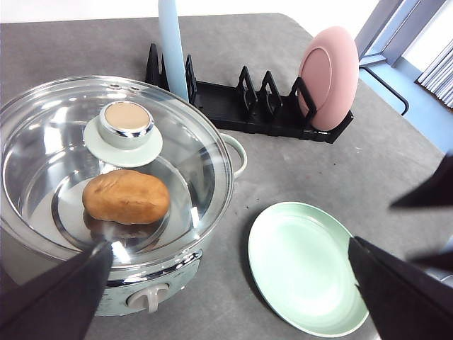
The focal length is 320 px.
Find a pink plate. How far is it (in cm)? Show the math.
Pixel: (329, 78)
Edges: (328, 27), (328, 129)
Apparent size = 129 − 27 = 102 px
Real size ≈ 19.2 cm
Distance = focal length × real size ÷ apparent size = 320 × 19.2 ÷ 102 = 60.2 cm
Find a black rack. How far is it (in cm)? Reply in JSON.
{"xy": [248, 106], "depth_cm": 64.6}
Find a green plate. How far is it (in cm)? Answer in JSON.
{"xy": [304, 265], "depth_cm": 48.9}
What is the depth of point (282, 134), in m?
0.67
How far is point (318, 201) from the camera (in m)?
0.59
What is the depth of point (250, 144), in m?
0.63
